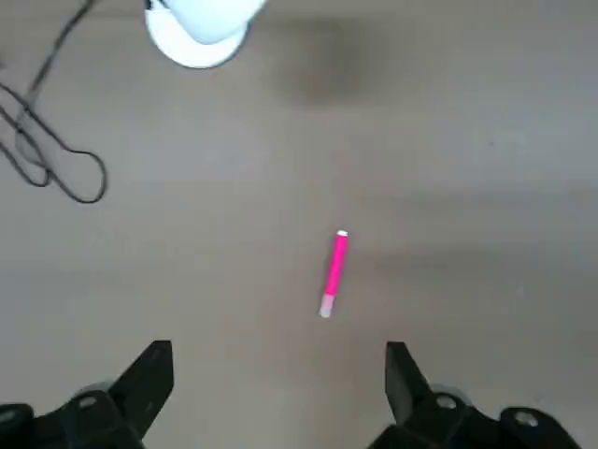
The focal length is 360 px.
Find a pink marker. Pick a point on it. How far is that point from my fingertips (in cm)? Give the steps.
Where the fingertips would meet: pixel (281, 347), depth ≈ 15.6 cm
Pink marker: pixel (341, 238), depth ≈ 52.4 cm
Ahead = object depth − fingertip depth = 52.4 − 15.6 = 36.8 cm
Right of the fingertips ≈ 6.7 cm
Down from the fingertips ≈ -3.7 cm
Distance = √(ahead² + right² + down²) = √(36.8² + 6.7² + (-3.7)²) = 37.6 cm
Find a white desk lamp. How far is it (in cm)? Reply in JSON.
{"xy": [200, 33], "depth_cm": 25.6}
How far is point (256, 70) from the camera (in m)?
0.51
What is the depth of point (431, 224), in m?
0.53
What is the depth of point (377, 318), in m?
0.55
